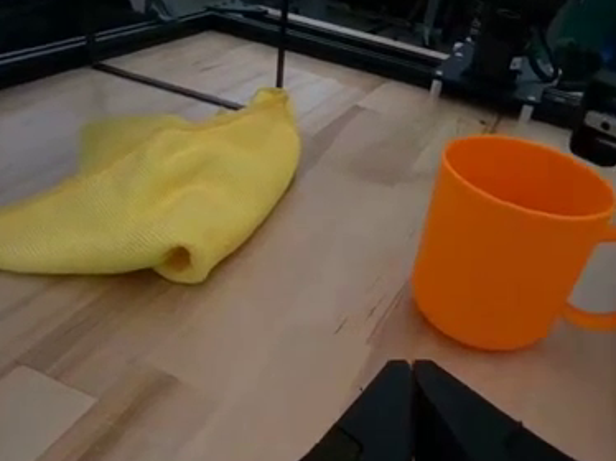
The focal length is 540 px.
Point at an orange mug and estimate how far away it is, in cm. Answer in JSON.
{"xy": [521, 209], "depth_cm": 23.0}
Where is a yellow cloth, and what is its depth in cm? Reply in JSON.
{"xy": [177, 186], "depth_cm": 31.5}
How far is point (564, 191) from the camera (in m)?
0.284
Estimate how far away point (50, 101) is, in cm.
44.9
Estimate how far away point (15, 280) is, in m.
0.274
